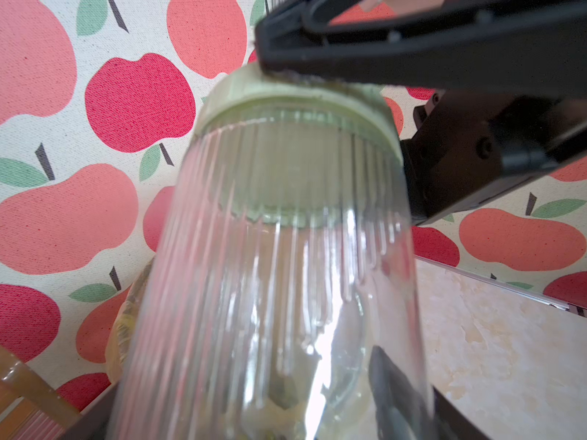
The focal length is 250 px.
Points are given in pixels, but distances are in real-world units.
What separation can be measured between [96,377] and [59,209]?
0.291 metres

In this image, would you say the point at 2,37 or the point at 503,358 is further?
the point at 503,358

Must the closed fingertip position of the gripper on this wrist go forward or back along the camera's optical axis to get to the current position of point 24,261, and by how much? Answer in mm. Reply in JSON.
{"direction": "forward", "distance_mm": 201}

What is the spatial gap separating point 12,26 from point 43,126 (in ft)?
0.339

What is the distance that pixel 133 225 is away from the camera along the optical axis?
41.4 centimetres

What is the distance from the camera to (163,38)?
392mm

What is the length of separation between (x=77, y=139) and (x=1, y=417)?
12.59 inches

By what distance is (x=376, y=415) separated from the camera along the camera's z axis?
5.3 centimetres

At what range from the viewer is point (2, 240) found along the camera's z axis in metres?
0.275

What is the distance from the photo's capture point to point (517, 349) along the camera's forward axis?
448mm

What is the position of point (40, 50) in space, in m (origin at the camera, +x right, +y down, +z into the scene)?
(-0.316, -0.199, 0.275)

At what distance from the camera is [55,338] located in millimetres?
345

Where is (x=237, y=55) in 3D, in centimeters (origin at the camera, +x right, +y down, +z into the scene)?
(-12.4, -33.7, 52.2)

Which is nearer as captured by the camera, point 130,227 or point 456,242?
point 130,227

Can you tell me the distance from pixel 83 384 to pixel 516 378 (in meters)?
0.701

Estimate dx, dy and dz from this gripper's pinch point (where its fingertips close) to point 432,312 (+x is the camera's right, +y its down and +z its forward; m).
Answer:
(0.275, 0.119, 0.412)

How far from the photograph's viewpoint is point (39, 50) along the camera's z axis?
274mm

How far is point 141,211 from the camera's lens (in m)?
0.421

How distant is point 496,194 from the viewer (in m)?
0.104

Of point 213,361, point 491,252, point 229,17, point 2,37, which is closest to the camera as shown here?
point 213,361

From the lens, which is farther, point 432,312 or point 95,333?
point 432,312

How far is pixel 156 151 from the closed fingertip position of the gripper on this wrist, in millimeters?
437

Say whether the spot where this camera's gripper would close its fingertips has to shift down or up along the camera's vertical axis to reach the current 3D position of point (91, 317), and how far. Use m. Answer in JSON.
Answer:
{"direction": "down", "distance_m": 0.103}

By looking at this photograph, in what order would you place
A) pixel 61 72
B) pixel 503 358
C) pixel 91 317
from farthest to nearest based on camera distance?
pixel 503 358, pixel 91 317, pixel 61 72

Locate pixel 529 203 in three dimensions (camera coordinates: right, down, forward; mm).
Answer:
(447, -31, 513)

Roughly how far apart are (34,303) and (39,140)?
0.211 m

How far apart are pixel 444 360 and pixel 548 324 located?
0.213 m
